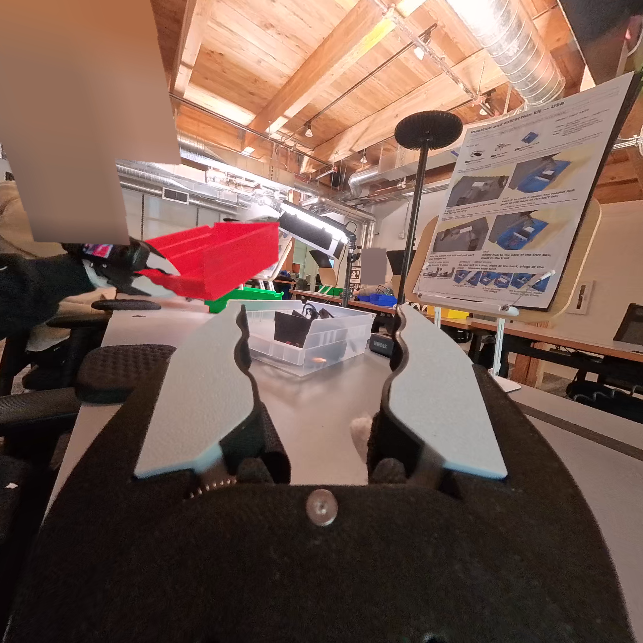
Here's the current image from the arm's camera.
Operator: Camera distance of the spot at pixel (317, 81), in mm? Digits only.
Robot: 3019
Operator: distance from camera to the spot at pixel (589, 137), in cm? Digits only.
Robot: 47.5
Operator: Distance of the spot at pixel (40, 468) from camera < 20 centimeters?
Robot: no
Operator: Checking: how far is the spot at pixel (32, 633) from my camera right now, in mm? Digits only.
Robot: 39
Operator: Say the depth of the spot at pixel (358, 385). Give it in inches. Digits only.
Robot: 18.0
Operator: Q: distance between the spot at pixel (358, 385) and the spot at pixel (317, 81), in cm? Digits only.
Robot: 379.2
